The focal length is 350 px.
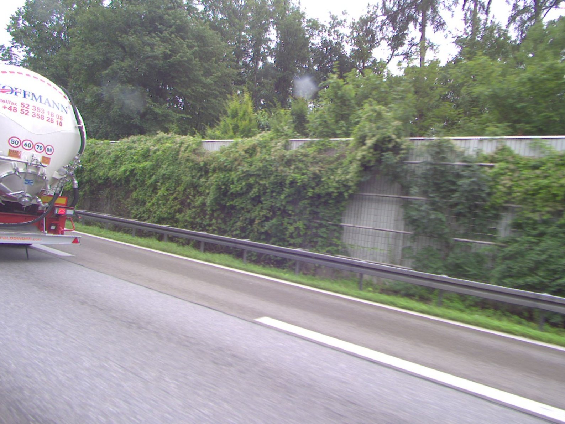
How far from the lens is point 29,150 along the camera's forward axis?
6.36m

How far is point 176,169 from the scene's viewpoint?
15195mm

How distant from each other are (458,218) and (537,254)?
6.69ft

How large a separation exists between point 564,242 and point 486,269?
6.11ft

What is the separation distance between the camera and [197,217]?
14.7 metres

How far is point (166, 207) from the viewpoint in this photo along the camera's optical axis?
15.4 meters

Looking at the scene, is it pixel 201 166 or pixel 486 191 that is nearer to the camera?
pixel 486 191

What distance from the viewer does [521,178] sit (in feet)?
28.1

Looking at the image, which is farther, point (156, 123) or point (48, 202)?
point (156, 123)

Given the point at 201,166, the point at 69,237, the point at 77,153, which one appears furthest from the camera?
the point at 201,166

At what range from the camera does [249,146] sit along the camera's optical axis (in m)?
13.0

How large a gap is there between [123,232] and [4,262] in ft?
35.5

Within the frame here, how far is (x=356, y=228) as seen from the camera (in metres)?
11.5

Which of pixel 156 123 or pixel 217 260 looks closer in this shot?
pixel 217 260

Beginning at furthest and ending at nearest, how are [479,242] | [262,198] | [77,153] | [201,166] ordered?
[201,166]
[262,198]
[479,242]
[77,153]

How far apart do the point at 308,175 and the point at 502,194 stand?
5.58m

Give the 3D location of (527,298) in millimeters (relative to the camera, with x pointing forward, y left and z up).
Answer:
(6958, -5029, -1698)

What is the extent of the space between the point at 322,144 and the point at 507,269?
22.0 feet

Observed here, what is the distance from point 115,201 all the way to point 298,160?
10927mm

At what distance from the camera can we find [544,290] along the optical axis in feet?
27.3

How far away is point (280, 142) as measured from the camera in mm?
13123

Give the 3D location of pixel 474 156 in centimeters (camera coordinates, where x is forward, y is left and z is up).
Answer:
(934, -520, 145)

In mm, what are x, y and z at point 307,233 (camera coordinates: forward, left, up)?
(12296, -878, -742)
